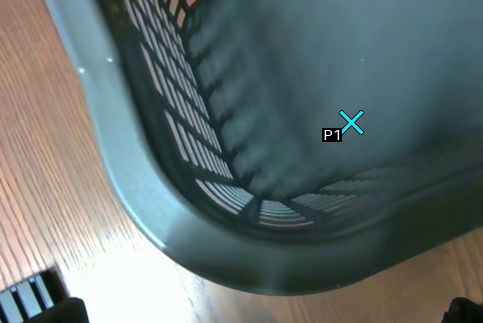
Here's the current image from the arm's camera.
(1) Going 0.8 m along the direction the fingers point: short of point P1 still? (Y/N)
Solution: N
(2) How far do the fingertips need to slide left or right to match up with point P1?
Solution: Roughly 0.099 m to the right for point P1.
